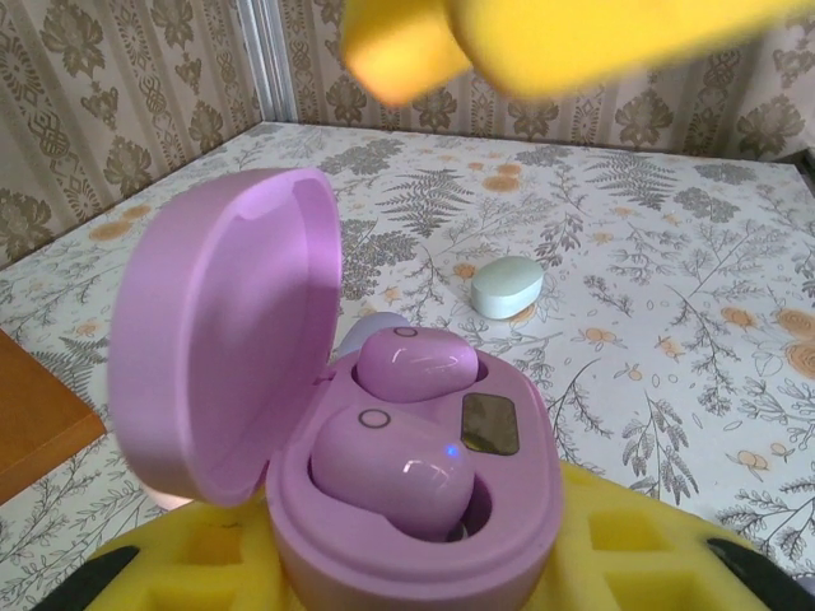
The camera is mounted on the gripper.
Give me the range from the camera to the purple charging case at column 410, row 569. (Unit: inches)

2.0

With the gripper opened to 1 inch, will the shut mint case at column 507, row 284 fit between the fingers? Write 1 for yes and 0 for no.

0

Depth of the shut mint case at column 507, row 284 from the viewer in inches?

13.9

